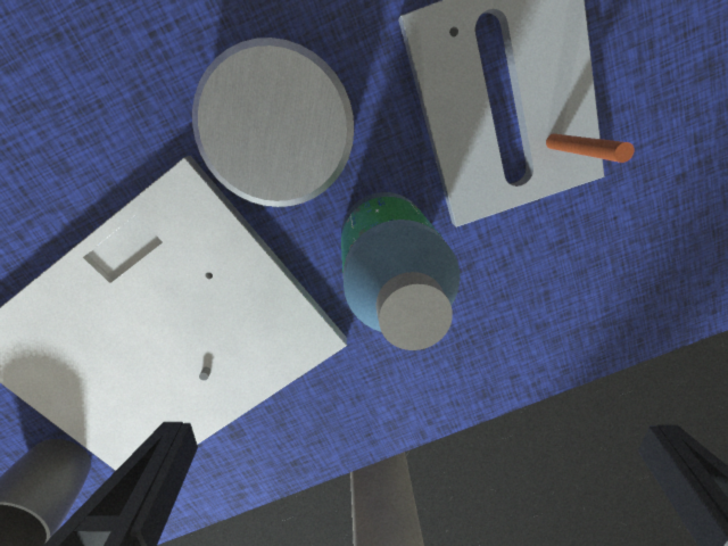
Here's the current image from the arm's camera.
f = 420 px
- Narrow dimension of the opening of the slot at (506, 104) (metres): 0.02 m
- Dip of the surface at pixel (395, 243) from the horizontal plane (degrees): 57°
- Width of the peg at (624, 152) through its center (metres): 0.01 m
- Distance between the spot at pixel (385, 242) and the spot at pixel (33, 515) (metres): 0.34 m
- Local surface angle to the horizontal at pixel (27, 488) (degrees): 89°
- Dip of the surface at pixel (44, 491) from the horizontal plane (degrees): 89°
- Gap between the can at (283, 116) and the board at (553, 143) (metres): 0.04 m
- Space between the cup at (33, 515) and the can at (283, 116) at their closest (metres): 0.25 m
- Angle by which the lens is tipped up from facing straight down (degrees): 22°
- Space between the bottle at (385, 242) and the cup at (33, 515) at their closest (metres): 0.26 m
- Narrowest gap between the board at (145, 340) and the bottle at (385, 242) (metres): 0.04 m
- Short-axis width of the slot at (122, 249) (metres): 0.02 m
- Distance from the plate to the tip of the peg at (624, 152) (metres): 0.07 m
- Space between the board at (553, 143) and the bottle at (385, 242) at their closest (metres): 0.02 m
